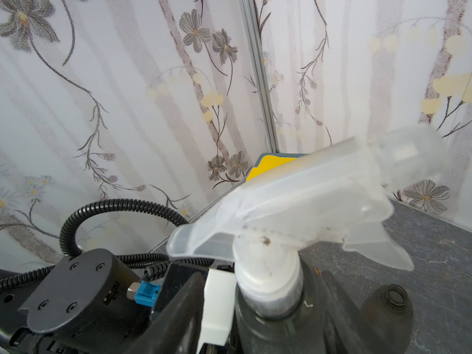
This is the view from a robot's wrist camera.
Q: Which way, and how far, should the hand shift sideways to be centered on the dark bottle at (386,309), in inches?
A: 7.8in right
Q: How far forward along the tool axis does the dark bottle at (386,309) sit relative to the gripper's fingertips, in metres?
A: 0.128m
